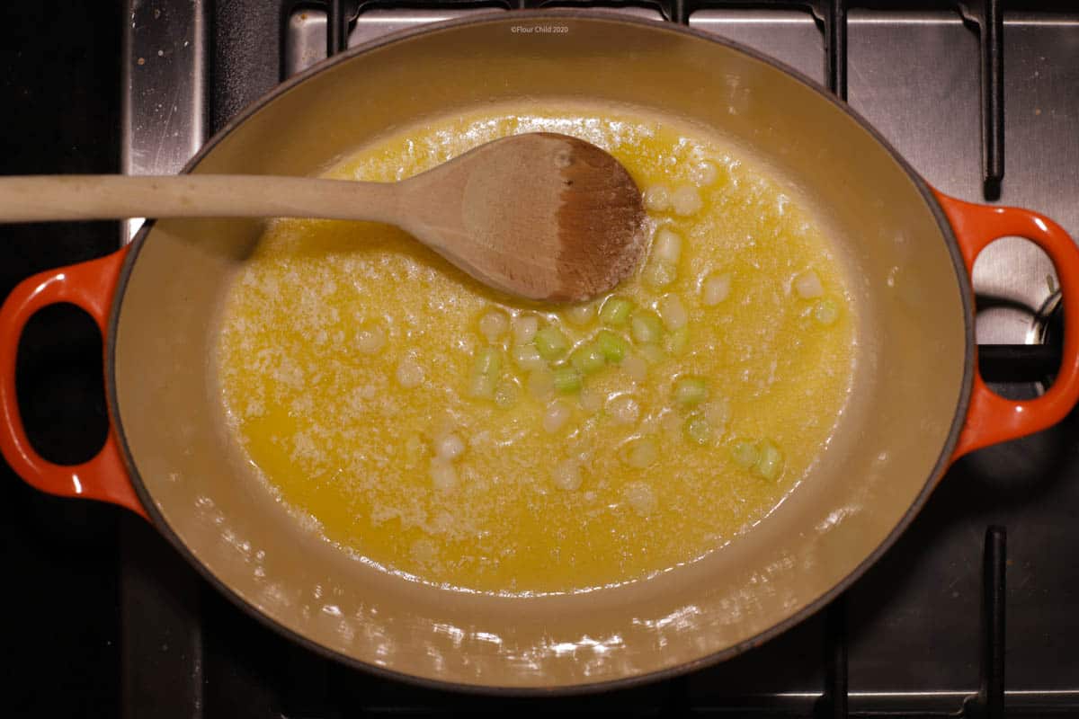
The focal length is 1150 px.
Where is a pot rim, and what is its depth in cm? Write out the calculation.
Location: (622, 680)
Endpoints: (111, 395), (972, 344)
Span in the image = sqrt((972 - 111)^2 + (395 - 344)^2) = 863 px
True span ≈ 29.3 cm
Distance from the camera = focal length * true span / span in the image = 1150 * 29.3 / 863 = 39.0 cm
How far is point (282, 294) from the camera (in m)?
0.451
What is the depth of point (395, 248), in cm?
44.6
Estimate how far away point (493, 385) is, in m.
0.442
